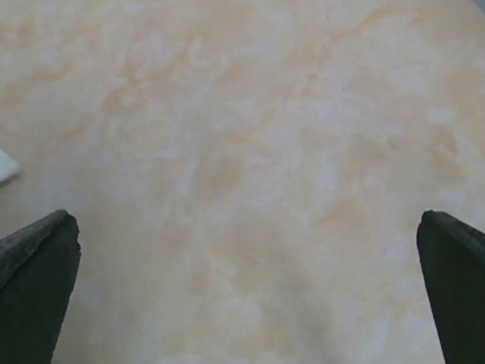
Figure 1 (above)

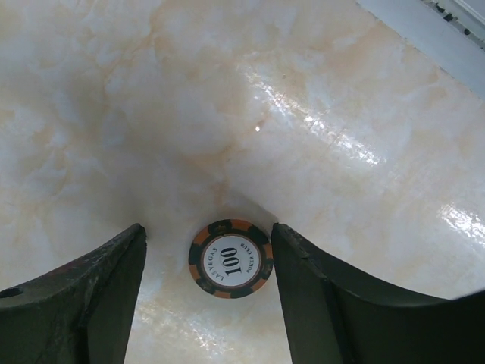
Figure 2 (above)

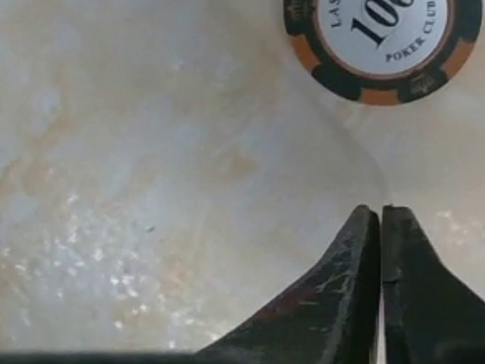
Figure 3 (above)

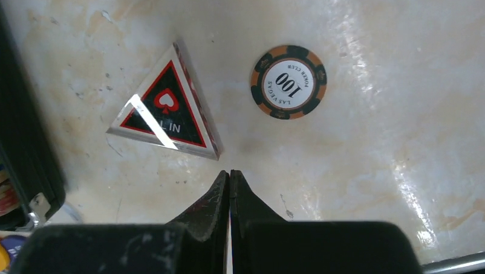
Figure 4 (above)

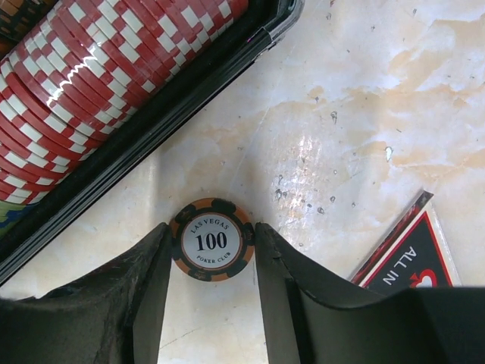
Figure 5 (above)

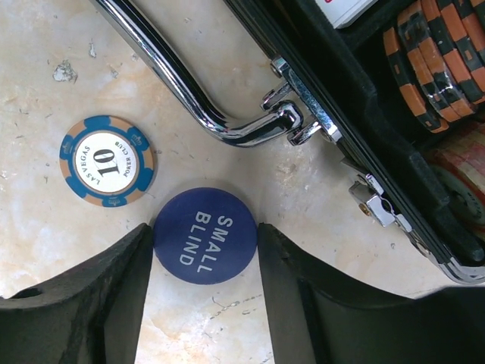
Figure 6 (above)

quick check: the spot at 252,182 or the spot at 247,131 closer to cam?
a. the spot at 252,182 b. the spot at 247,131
b

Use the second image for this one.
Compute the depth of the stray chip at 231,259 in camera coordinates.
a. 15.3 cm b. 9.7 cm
a

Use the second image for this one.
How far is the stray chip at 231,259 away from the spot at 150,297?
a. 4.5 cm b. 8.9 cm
a

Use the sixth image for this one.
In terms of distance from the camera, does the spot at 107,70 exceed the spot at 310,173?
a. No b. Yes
a

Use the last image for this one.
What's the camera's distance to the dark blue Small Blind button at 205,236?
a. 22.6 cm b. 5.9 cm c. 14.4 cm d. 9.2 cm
c

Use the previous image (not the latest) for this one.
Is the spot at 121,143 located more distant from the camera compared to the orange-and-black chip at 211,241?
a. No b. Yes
a

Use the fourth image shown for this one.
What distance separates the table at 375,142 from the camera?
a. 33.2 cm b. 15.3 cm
b

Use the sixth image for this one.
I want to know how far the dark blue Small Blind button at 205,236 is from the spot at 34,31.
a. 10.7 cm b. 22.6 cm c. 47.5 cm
a

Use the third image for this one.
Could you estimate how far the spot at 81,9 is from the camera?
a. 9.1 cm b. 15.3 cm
b

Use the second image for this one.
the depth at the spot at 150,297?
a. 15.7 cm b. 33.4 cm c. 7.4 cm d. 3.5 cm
a

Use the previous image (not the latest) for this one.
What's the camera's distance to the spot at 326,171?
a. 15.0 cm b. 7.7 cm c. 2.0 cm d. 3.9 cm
a

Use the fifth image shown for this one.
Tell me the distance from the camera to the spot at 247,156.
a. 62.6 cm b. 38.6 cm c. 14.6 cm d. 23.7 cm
c

